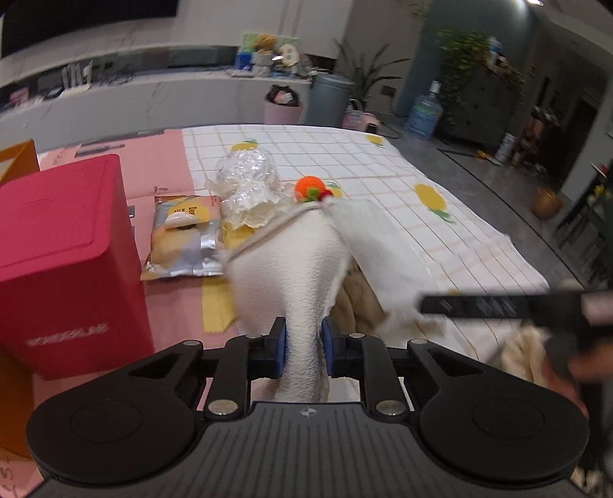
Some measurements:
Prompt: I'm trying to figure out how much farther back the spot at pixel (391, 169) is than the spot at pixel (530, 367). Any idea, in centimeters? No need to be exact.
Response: About 29 cm.

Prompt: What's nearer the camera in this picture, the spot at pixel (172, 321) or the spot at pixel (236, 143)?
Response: The spot at pixel (172, 321).

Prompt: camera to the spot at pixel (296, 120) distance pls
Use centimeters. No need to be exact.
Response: About 137 cm.

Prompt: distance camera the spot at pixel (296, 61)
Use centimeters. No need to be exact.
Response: About 154 cm.

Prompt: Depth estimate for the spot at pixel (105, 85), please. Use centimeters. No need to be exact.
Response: About 105 cm.

